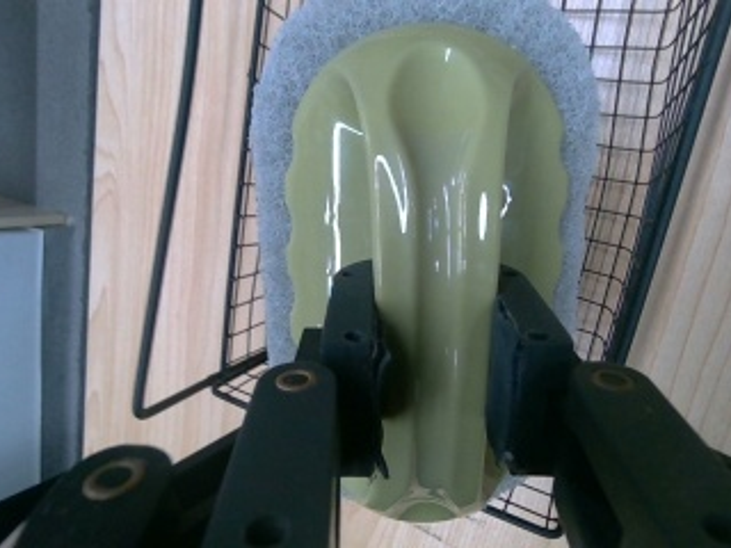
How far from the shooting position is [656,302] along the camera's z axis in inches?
8.07

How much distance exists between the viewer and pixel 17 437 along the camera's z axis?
1.310 metres

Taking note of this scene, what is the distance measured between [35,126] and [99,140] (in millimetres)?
1252

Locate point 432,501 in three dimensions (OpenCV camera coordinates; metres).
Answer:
(0.013, 0.044, 0.096)

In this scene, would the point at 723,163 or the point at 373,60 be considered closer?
the point at 373,60

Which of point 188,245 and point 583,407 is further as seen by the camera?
point 188,245

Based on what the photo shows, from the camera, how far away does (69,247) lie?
4.192ft

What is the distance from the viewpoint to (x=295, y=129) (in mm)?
103

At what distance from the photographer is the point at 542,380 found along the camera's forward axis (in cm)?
7.7

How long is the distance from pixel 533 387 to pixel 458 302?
0.019 metres

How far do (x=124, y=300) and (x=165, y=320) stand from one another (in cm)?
3.9

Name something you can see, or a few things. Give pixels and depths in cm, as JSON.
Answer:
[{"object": "scrub brush", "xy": [428, 229], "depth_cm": 8.7}]

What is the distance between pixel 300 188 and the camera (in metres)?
0.106

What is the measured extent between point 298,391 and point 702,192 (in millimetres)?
194

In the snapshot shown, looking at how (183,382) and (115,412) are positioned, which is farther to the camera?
(115,412)

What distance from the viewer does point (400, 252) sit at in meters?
0.087

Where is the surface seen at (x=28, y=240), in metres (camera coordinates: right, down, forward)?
(-0.819, -0.081, 1.214)

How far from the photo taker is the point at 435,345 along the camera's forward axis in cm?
9.0
